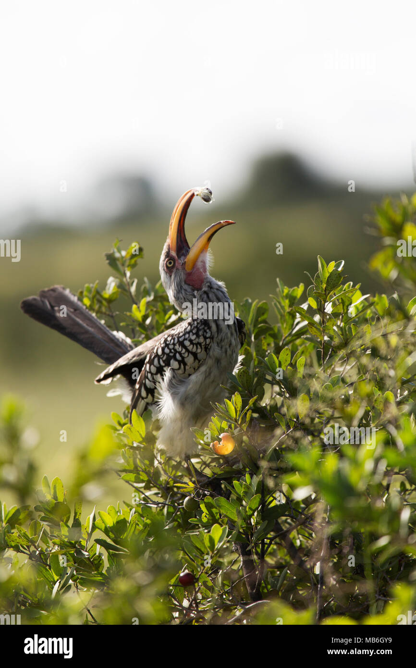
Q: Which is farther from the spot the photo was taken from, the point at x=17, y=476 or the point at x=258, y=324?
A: The point at x=258, y=324.
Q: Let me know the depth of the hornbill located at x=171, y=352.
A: 32.5 inches.
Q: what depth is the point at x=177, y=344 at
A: 32.4 inches.
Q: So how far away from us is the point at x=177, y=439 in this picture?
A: 31.9 inches.
